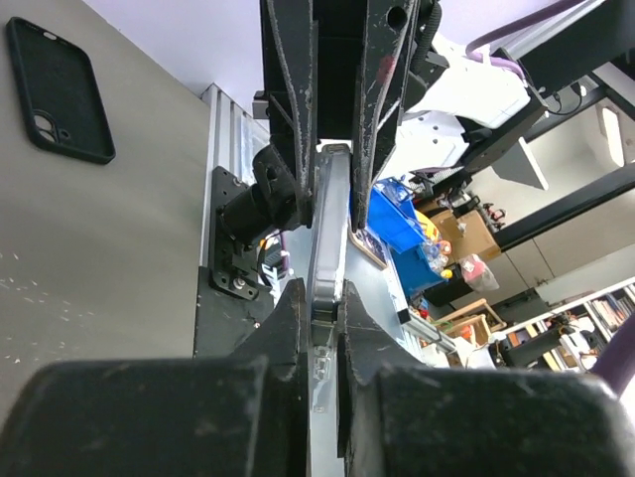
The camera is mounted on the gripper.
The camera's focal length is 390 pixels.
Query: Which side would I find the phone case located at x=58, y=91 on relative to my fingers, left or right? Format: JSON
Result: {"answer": "left"}
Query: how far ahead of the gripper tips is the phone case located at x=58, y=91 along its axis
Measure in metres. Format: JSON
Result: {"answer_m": 0.270}
